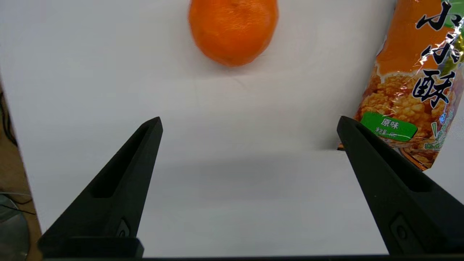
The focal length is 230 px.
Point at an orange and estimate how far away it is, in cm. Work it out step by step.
Pixel: (233, 31)
Edges: (191, 33), (273, 33)
Span in pixels = 273 - 191 = 82 px
Real span: about 6.4 cm
Distance = focal length * real span / span in pixels = 230 * 6.4 / 82 = 18.0 cm
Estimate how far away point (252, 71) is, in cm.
23.9
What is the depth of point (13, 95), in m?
0.248
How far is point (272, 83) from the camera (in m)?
0.242
